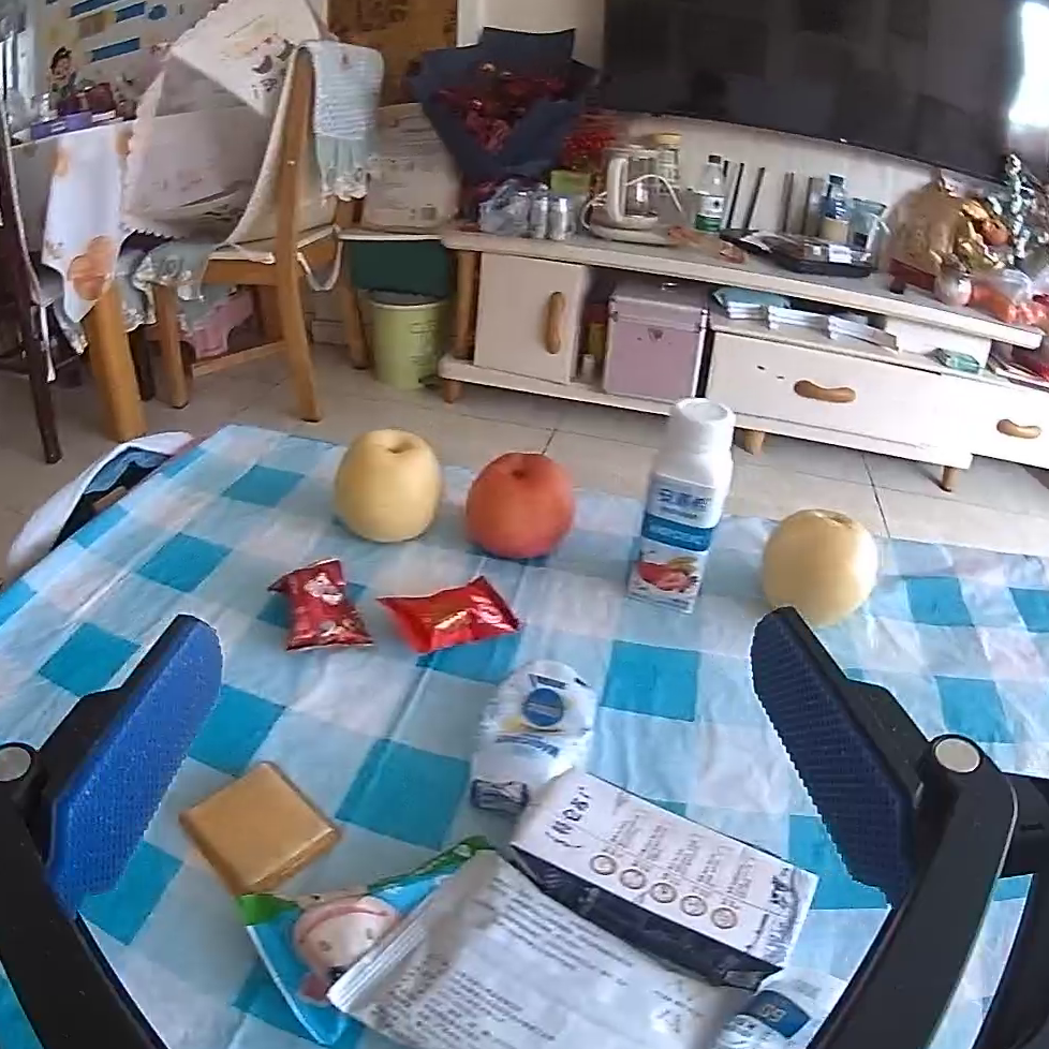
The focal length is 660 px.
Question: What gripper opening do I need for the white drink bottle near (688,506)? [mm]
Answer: ~49 millimeters

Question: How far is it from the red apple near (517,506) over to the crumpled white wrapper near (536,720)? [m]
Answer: ~0.15 meters

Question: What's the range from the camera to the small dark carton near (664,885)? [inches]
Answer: ~9 inches

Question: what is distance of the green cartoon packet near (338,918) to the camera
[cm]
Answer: ~21 centimeters

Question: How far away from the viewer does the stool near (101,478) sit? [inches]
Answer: ~20 inches

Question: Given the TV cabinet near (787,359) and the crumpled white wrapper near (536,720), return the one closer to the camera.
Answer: the crumpled white wrapper

